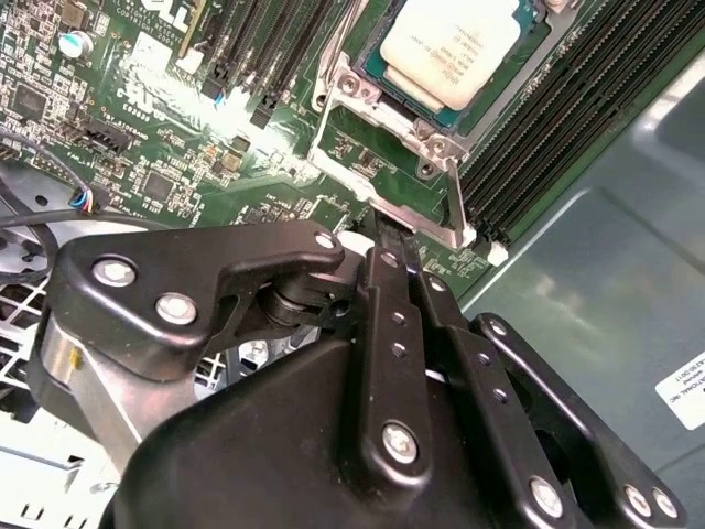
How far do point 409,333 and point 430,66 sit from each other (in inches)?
4.78

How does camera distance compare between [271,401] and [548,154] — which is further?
[548,154]

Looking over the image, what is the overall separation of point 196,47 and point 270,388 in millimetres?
137

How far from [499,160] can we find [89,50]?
0.580ft

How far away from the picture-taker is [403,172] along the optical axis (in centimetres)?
20.2

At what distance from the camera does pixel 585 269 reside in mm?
180

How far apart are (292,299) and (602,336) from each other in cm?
12.0

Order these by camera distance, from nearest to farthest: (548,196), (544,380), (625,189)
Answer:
(544,380), (625,189), (548,196)

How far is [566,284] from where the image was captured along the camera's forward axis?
0.607ft

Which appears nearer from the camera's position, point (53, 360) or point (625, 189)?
point (53, 360)

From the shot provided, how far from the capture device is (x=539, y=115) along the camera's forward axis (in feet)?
0.615

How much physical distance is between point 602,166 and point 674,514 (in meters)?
0.156

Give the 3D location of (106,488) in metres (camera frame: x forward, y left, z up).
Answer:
(0.191, 0.108, -0.100)

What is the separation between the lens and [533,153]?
19.6cm

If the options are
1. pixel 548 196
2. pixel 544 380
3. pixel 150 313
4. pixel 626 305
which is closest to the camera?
pixel 150 313

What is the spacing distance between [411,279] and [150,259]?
7.6 centimetres

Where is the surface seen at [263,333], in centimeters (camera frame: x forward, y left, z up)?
(10.7, 2.1, -1.7)

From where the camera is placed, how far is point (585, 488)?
8.5cm

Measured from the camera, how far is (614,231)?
0.577 ft

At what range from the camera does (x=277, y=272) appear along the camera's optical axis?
100 millimetres

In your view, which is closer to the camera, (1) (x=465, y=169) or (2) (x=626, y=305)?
(2) (x=626, y=305)

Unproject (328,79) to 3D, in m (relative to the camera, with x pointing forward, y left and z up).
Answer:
(0.175, 0.009, 0.073)

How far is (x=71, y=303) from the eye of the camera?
6.5cm
